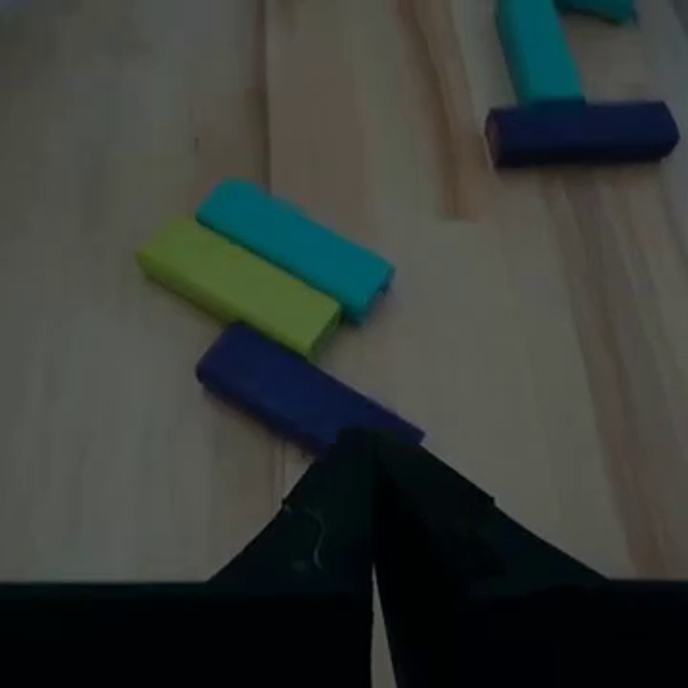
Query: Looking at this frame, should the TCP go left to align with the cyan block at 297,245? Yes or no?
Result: yes
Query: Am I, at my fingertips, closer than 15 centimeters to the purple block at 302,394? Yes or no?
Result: yes
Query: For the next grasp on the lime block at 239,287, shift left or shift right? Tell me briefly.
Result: Left, judging by the image.
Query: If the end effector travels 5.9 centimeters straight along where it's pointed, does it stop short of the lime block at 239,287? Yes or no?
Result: yes
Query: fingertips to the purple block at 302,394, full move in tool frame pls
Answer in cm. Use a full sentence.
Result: The gripper should go 1.4 centimeters left, 3.1 centimeters down and 9.2 centimeters forward.
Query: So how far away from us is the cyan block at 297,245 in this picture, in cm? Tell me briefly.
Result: Depth: 23.1 centimeters.
